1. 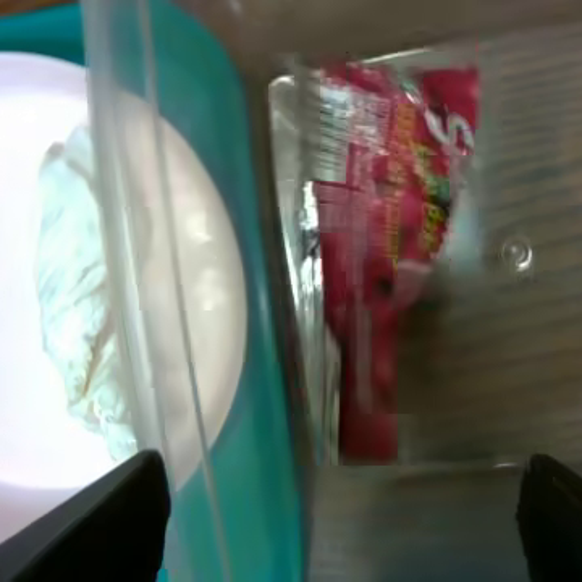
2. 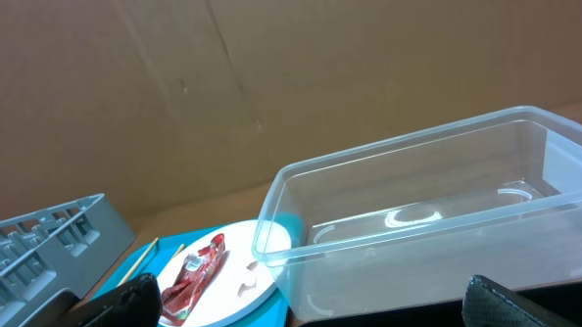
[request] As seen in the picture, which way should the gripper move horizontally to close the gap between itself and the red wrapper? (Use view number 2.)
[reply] left
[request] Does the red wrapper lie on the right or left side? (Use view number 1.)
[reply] right
